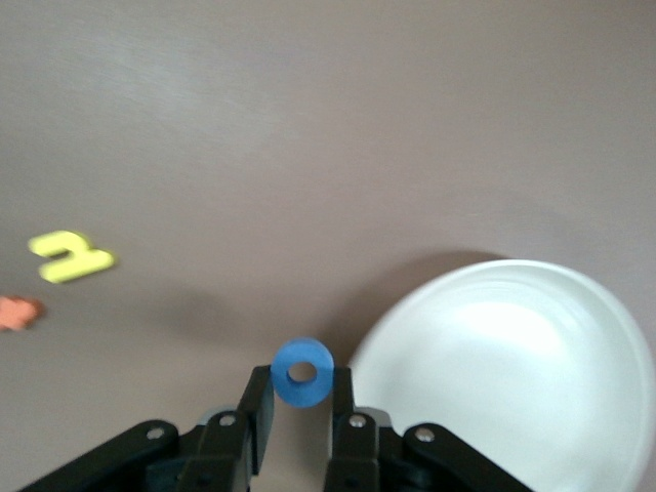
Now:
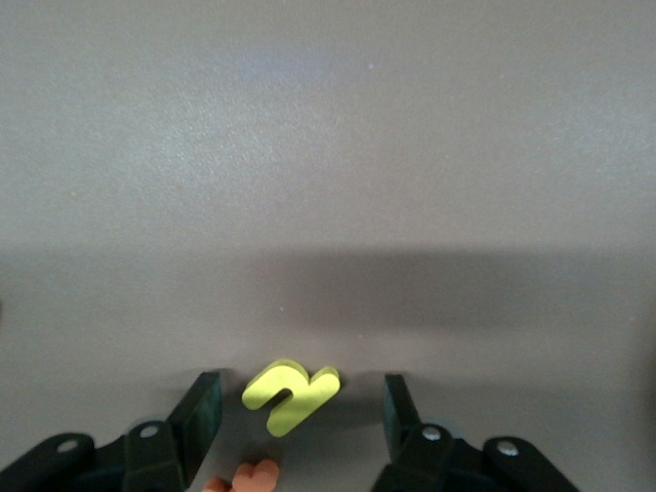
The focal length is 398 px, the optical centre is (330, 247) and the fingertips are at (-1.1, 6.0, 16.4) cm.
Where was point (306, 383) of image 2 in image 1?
[87, 253]
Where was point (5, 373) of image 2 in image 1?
out of view
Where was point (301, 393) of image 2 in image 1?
[79, 256]
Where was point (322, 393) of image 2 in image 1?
[95, 262]
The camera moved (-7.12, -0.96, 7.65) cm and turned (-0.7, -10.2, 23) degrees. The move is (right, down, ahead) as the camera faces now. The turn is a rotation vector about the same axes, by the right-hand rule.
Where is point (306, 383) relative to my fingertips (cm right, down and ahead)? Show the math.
Match in image 1: (87, 253)
Lens distortion: small
Without the rotation = (87, 253) rotated by (0.7, 10.2, -23) degrees = (192, 321)
Parallax in x = 192 - 306 = -114 px
Pixels from centre = 192 - 330 = -138 px
Depth = (focal length * move right - pixels from centre * move ahead) / parallax = (398 * (-7.12) - (-138) * 7.65) / (-114) = (-2833.76 - (-1055.7)) / (-114) = -1778.06 / (-114) = 15.6 cm
Right of the camera = (x - centre x) * depth / focal length = (306 - 330) * 15.6 / 398 = -0.9 cm
Down from the camera = (y - centre y) * depth / focal length = (383 - 247) * 15.6 / 398 = 5.3 cm
From the fingertips = (right, down, depth) - fingertips = (-0.9, 5.3, 15.6) - (-1.1, 6.0, 16.4) = (0.2, -0.7, -0.8) cm
Between the fingers? yes
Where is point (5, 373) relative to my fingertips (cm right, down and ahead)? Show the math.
Match in image 1: out of view, so can't triangulate
Depth: about 15.9 cm
Right of the camera = (x - centre x) * depth / focal length = (5 - 330) * 15.9 / 398 = -13.0 cm
Down from the camera = (y - centre y) * depth / focal length = (373 - 247) * 15.9 / 398 = 5.0 cm
From the fingertips = (right, down, depth) - fingertips = (-13.0, 5.0, 15.9) - (-1.1, 6.0, 16.4) = (-11.9, -1.0, -0.5) cm
Between the fingers? no
